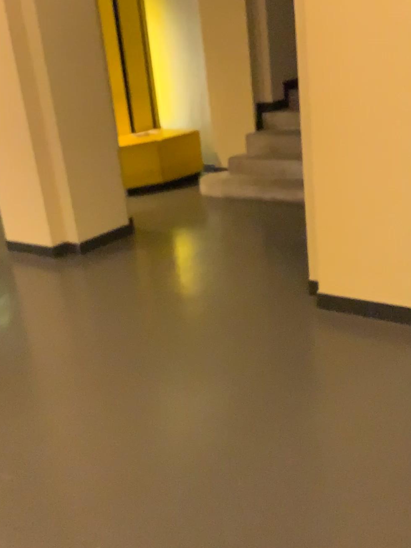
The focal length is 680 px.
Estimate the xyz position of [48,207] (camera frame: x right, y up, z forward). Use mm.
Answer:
(-1104, 468, 4746)

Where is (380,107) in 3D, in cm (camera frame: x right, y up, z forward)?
(77, 73, 295)

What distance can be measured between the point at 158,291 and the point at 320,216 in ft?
3.69

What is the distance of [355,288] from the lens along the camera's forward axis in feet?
11.0

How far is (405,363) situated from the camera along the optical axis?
9.41ft

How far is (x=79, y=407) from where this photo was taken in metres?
2.81

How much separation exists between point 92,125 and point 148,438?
2817 mm

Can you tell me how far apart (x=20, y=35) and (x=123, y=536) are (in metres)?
3.48

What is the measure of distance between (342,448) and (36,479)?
3.53 ft

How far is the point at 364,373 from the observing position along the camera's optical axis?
111 inches

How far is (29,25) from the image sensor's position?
439 cm

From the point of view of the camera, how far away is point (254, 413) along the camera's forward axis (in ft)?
8.61

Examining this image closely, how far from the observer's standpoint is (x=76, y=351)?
3.33 meters

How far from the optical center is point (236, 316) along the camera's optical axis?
11.6 feet

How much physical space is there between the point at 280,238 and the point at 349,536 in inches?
117

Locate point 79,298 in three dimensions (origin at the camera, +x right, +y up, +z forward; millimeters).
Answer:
(-746, -144, 4006)

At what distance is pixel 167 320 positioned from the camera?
11.8ft
